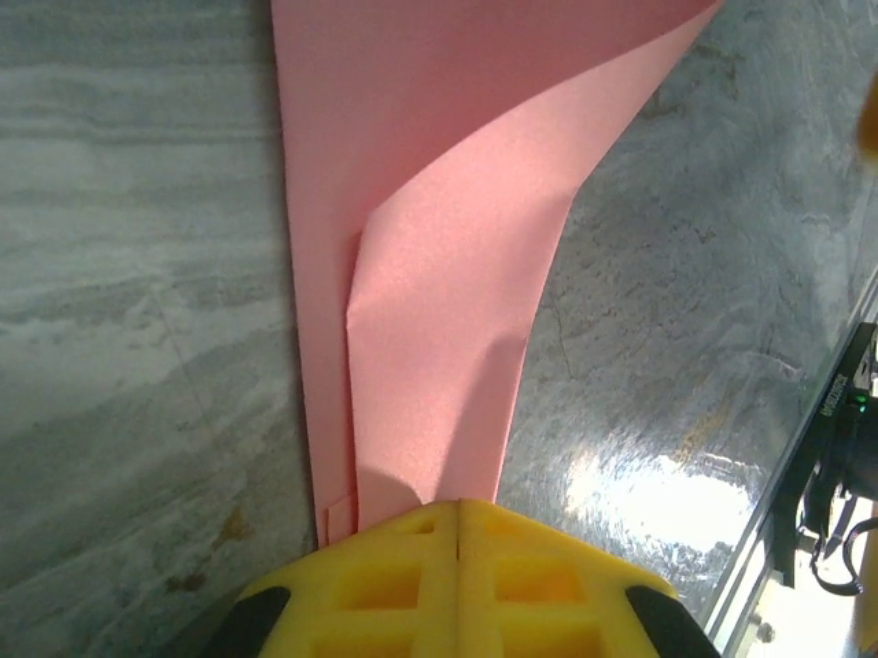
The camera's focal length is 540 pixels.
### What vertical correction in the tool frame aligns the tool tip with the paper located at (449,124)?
up 6 centimeters

